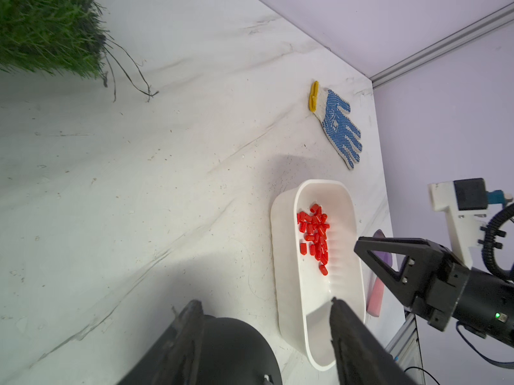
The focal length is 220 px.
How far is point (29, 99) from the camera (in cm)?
18.5
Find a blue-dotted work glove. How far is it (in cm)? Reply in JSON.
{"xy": [330, 107], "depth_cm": 49.9}
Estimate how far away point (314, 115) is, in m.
0.466
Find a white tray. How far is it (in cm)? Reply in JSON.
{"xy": [293, 276], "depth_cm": 28.9}
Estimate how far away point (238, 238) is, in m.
0.303
